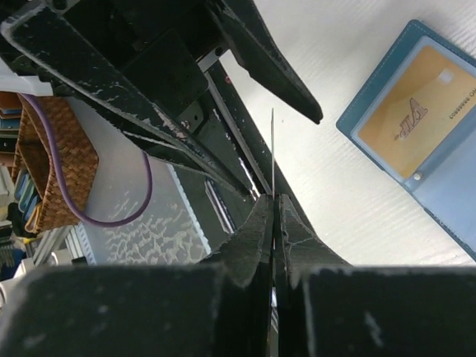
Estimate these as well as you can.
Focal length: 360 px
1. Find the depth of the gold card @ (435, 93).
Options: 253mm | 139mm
253mm
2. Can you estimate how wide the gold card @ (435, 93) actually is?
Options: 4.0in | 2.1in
2.1in
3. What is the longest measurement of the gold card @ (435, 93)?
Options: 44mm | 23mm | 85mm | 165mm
85mm
